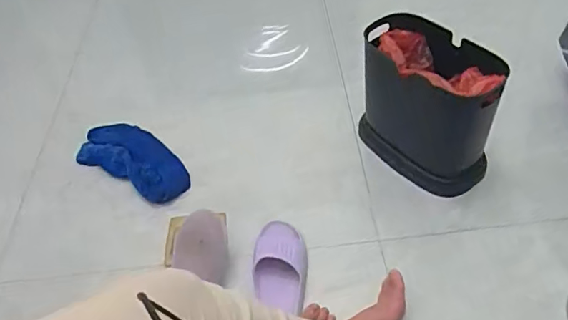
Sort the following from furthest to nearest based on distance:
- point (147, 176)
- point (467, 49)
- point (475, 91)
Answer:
point (147, 176)
point (467, 49)
point (475, 91)

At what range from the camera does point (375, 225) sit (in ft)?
3.592

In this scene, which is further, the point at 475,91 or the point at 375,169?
the point at 375,169

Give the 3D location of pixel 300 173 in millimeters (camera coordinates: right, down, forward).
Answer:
(40, 33, 1229)

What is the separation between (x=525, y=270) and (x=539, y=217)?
0.140m

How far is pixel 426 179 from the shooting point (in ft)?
3.655

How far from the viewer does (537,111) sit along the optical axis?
52.35 inches

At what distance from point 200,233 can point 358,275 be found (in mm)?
323

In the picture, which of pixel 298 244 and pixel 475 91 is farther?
pixel 298 244

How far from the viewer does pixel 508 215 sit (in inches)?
40.77

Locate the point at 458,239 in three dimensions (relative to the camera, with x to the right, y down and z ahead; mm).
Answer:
(357, 162, 1020)

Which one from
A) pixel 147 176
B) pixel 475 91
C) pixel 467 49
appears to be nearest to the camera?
pixel 475 91

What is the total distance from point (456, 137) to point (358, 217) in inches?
10.88

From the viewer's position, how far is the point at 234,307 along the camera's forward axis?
626mm

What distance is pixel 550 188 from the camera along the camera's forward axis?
43.21 inches

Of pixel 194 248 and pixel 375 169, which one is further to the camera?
pixel 375 169

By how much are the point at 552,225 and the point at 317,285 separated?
0.497 meters

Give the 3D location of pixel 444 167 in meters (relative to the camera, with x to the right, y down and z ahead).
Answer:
(0.355, 0.015, 1.098)

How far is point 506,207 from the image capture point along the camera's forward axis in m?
1.052

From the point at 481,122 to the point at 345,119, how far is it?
37.7 centimetres

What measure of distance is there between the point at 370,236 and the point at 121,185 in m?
0.580

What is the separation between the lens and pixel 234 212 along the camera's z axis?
1.162 metres

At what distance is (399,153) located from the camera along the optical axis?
3.801 feet
